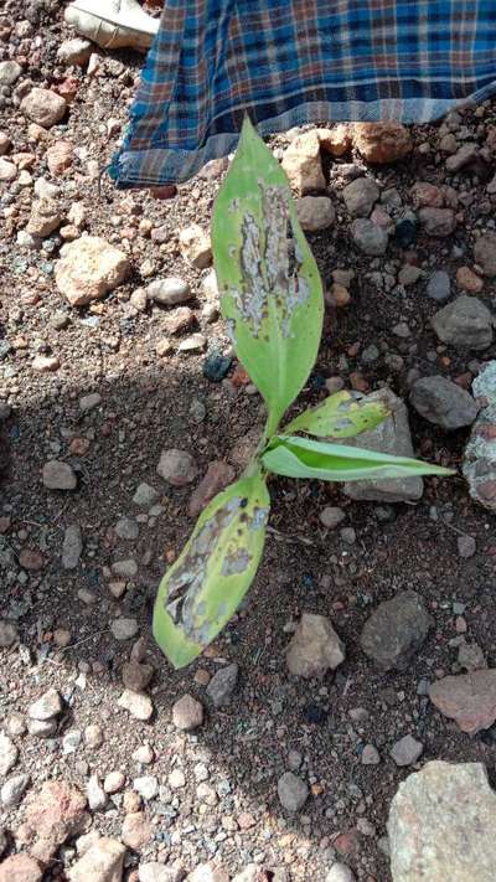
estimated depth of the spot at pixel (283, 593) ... 85 cm.
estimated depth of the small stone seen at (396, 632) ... 82 cm.
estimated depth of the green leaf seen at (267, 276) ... 80 cm.
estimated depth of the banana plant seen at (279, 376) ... 80 cm.
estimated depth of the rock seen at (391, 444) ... 85 cm.
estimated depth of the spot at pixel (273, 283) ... 80 cm.
